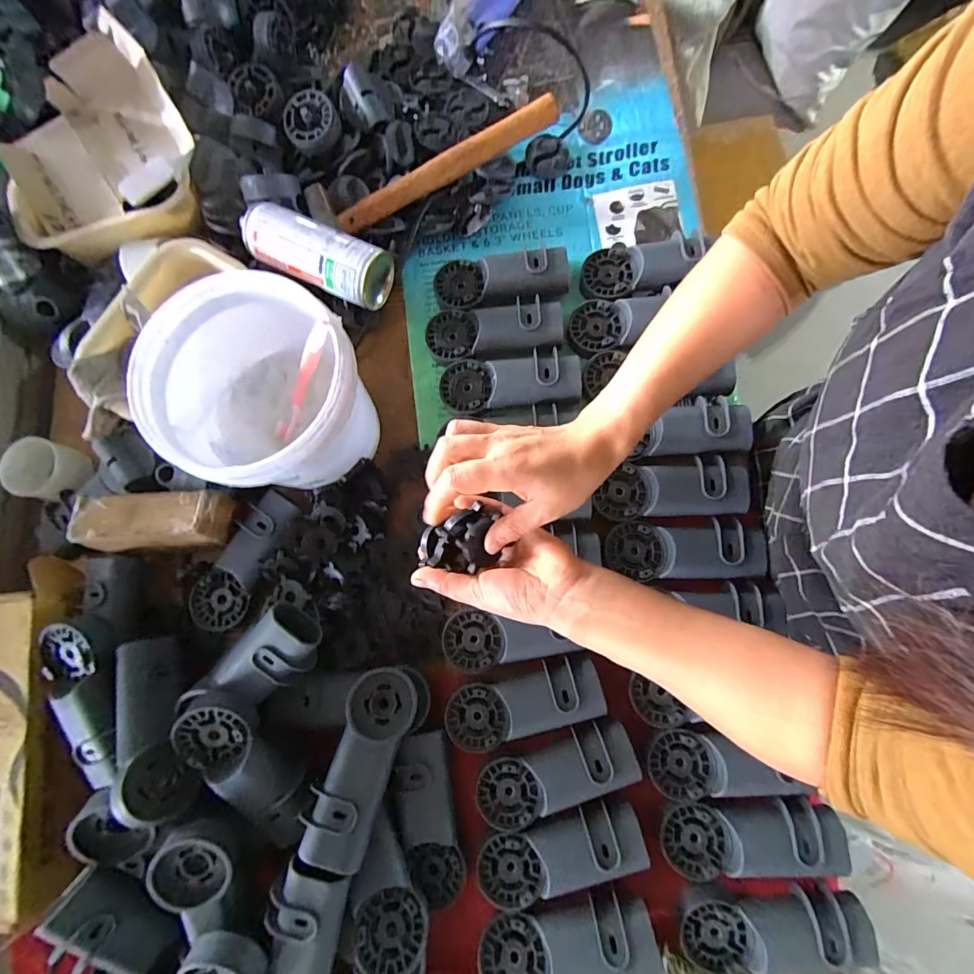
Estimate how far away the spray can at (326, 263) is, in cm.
49.8
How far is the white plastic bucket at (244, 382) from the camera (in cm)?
41.9
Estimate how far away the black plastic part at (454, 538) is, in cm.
33.2
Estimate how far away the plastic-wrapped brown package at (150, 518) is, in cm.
44.5
